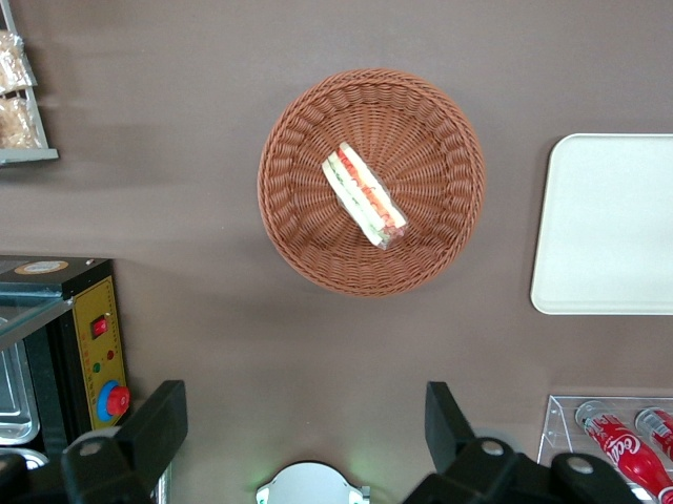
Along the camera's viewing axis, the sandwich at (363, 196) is 0.50 metres out.
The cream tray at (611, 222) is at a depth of 0.59 metres.
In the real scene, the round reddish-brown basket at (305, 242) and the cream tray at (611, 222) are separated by 0.44 metres, point to point.
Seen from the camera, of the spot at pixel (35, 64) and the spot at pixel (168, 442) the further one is the spot at pixel (35, 64).
